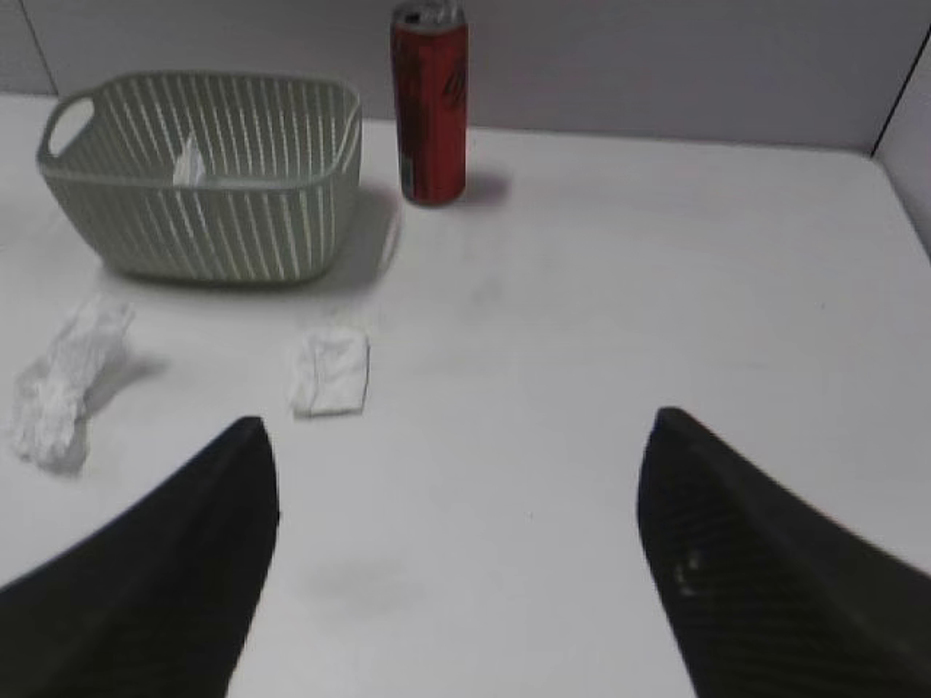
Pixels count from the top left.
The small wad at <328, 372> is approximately 4.8 centimetres in width.
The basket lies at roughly 46.5 centimetres from the camera.
